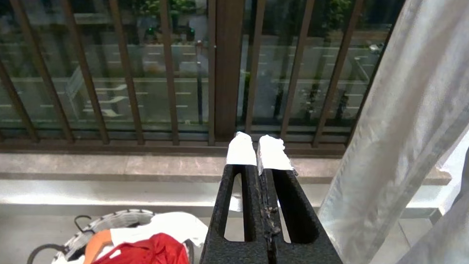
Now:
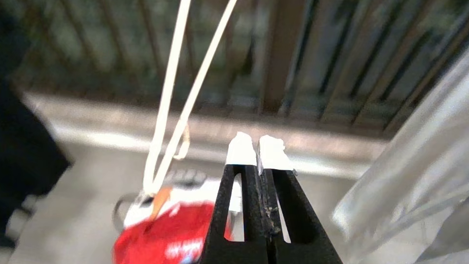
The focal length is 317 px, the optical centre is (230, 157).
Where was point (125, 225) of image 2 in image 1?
out of view
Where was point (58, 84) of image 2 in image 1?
out of view
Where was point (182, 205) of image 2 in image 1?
[125, 246]
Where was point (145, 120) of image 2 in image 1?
[80, 163]
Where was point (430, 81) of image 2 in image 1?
hidden
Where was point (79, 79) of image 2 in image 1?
out of view
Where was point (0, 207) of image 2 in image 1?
out of view
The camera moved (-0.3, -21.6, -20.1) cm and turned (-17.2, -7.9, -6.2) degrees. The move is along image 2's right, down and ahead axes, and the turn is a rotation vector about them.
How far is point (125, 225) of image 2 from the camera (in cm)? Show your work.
In image 1: out of view, so can't triangulate
Depth by eye: about 107.3 cm
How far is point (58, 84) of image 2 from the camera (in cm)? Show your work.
In image 1: out of view, so can't triangulate
Depth by eye: about 137.4 cm
